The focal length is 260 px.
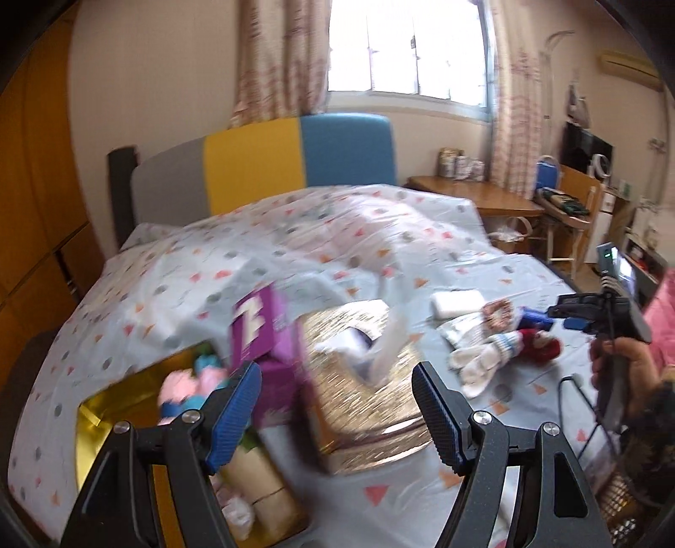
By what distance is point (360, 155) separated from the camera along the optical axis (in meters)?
0.90

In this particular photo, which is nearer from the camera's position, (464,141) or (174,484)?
(174,484)

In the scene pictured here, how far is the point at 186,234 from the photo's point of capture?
2.523 feet

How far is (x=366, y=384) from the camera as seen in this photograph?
8.49 inches

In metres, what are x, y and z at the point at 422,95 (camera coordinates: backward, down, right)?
(-1.050, -1.099, 0.482)

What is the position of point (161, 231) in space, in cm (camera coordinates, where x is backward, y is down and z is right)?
(-83.7, -25.0, -68.7)

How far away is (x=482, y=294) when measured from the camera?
0.46 metres

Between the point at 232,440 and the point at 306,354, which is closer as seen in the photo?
the point at 232,440

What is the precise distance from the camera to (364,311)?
0.30 m

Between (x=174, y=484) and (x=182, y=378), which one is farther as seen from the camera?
(x=182, y=378)

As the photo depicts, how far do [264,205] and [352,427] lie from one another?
0.86 metres

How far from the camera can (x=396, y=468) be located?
230 mm

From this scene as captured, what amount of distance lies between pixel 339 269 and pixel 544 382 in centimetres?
46.8

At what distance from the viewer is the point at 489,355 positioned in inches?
12.20

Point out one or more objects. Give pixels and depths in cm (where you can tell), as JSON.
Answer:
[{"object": "glittery gold tissue box", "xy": [359, 404], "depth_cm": 20.1}, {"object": "purple tissue box", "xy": [262, 337], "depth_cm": 22.2}, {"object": "white sock", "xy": [481, 362], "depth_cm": 31.1}, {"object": "gold tray", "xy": [86, 411]}]

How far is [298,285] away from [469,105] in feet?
5.07

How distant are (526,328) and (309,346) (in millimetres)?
354

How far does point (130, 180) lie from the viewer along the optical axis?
0.78m
